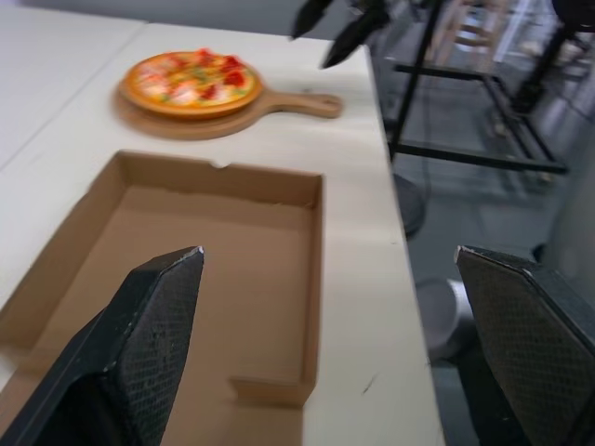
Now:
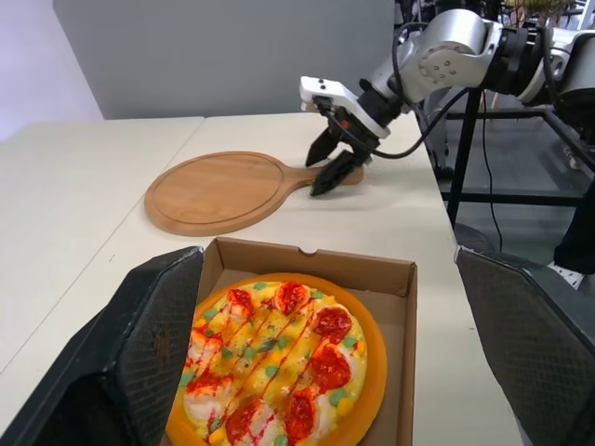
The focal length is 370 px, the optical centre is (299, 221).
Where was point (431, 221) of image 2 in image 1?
[368, 151]
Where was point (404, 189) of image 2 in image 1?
[346, 119]
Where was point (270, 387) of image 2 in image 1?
hidden
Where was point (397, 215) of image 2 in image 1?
[337, 142]
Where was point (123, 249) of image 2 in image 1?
[48, 152]
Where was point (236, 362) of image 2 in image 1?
hidden
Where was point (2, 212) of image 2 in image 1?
out of view
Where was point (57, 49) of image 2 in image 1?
out of view
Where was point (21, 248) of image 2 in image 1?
out of view
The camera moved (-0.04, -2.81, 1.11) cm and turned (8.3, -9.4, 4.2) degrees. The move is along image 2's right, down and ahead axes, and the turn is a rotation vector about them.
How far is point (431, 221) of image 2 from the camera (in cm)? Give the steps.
Match in image 1: (368, 151)
Lens distortion: small
With the camera's turn undone = (368, 151) rotated by (-8.3, 9.4, -4.2) degrees = (428, 196)
Parallax in y = 196 - 221 = -25 px
Pixels from centre = 196 - 221 = -25 px
Depth = (focal length * move down - pixels from centre * move ahead) / parallax = (370 * (-2.81) - (-25) * 1.11) / (-25) = (-1039.7 - (-27.75)) / (-25) = -1011.95 / (-25) = 40.5 cm
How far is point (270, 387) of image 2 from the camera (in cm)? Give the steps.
Match in image 1: hidden, so can't triangulate
Estimated depth ~ 24.6 cm
